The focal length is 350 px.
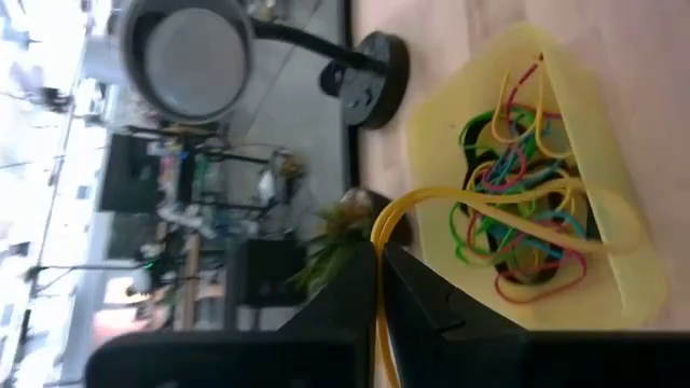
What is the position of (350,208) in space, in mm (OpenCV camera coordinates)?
(3, 11, 353)

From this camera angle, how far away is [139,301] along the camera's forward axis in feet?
10.792

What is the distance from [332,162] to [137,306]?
7.850 ft

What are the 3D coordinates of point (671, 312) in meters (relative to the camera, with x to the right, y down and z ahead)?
(0.173, 0.061, 0.185)

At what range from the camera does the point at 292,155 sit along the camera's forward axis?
10.764ft

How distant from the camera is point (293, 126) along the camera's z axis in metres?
3.359

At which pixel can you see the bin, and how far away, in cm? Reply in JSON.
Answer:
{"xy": [637, 291], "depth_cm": 16.2}

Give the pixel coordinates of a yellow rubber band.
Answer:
(486, 198)

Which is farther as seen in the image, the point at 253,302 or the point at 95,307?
the point at 95,307

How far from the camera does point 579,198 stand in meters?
0.218

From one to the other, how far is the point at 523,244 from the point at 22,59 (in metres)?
4.410

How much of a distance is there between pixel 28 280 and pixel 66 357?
0.743m

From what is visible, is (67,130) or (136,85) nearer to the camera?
(136,85)

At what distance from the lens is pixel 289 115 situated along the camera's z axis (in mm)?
3492

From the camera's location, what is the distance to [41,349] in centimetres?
298.4

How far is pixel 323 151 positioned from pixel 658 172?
2559 mm

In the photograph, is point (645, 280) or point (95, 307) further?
point (95, 307)

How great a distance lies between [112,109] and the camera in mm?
3228

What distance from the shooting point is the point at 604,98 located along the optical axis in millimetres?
226
